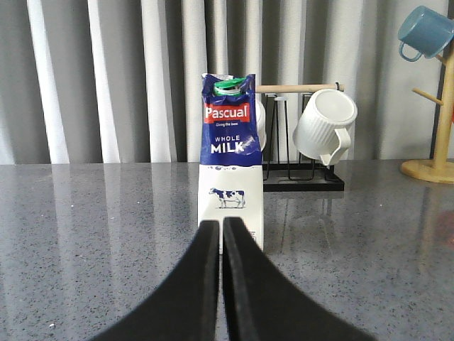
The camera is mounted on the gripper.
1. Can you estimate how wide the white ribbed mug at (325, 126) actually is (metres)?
0.083 metres
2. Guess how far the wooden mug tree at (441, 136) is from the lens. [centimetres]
66.0 centimetres
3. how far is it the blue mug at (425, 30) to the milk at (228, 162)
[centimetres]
47.8 centimetres
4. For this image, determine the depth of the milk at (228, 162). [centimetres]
36.0 centimetres
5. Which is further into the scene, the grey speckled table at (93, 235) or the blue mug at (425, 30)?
the blue mug
